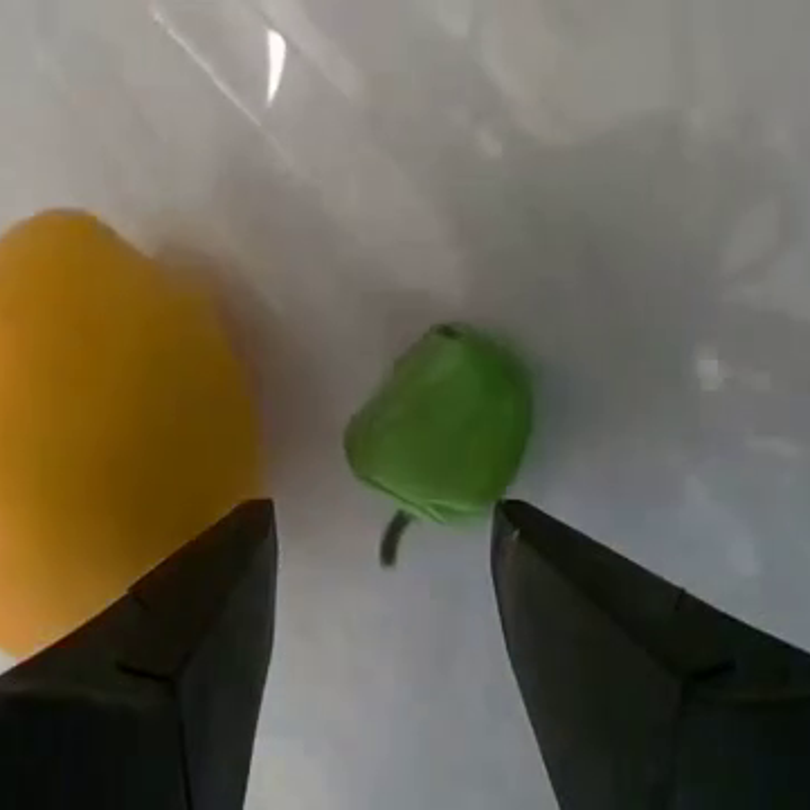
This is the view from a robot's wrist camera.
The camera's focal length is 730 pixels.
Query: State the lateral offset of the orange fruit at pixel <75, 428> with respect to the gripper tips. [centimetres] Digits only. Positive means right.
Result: -4.8
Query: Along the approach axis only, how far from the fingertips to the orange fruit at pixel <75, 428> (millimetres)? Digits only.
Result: 6
